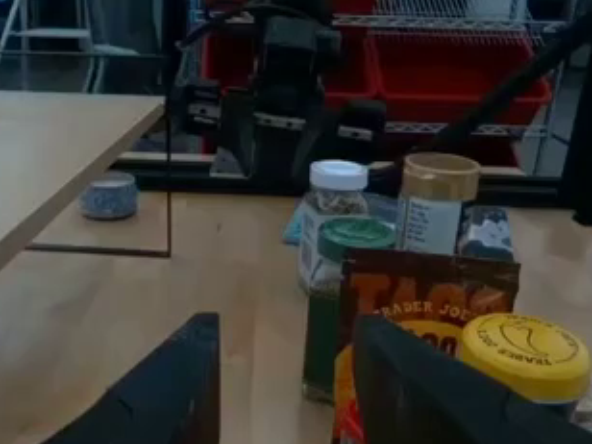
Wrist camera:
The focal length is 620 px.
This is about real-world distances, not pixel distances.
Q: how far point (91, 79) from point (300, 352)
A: 298.4cm
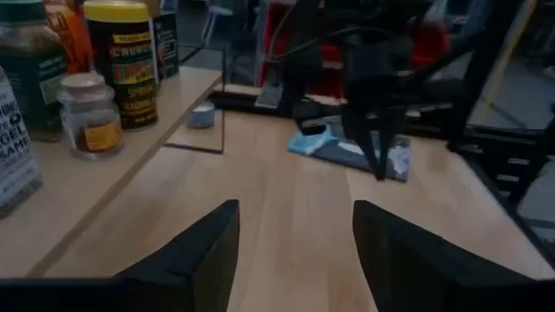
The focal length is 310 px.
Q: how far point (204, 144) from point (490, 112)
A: 324.8cm
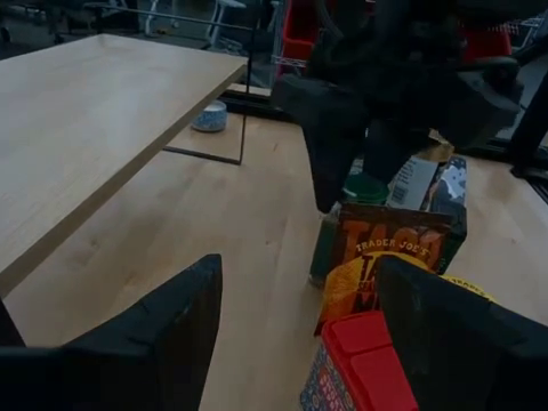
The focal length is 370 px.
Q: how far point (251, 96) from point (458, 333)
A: 70.2cm
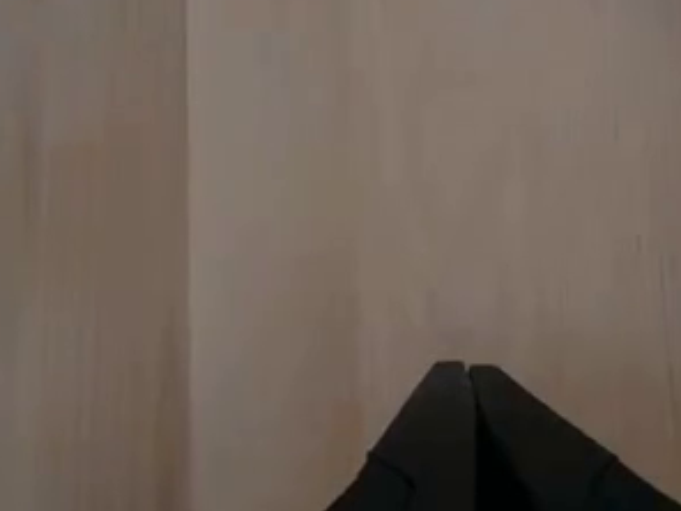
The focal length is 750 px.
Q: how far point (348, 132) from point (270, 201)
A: 2.6cm
